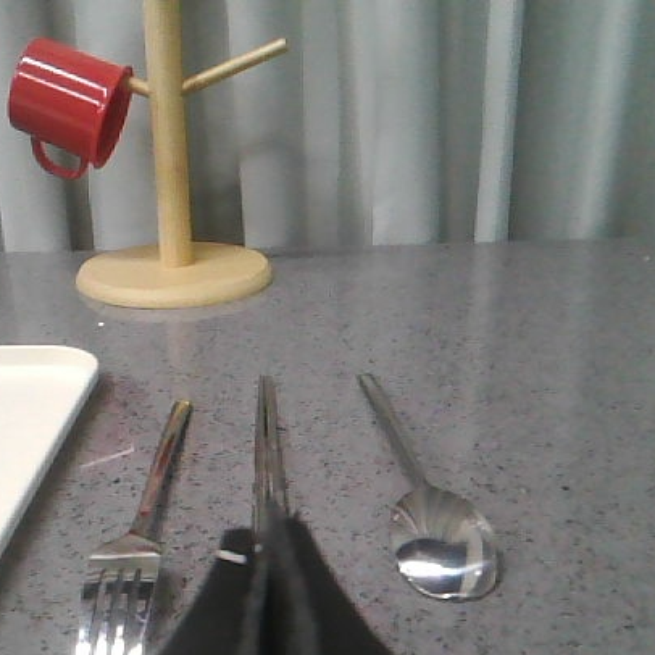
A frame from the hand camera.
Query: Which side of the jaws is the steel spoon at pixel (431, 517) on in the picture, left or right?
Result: right
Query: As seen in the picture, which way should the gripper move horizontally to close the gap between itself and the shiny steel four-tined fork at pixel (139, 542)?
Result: left
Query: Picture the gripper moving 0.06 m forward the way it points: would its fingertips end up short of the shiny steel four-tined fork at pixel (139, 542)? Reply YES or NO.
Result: YES
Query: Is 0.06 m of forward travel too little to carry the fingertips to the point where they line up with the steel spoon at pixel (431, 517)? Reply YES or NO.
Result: YES
